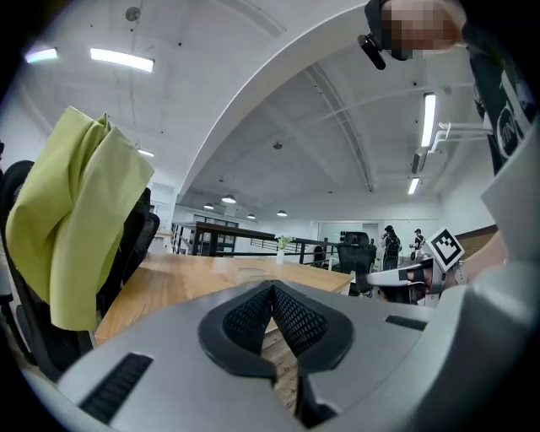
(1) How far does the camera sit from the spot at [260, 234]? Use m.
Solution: 1.326 m
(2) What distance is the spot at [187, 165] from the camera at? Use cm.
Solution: 458.0 cm
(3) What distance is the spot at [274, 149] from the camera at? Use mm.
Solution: 3530 mm
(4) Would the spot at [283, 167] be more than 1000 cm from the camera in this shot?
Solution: no
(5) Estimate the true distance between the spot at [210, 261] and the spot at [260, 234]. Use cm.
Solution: 61.9 cm
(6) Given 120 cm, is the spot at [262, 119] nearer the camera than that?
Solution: no
